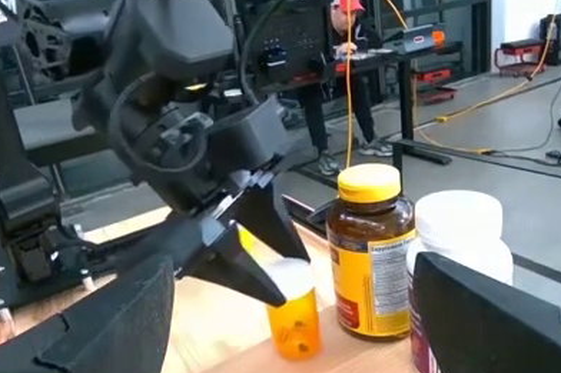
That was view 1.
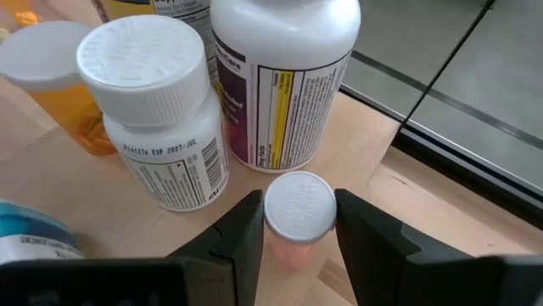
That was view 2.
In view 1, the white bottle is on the right.
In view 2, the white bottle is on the left.
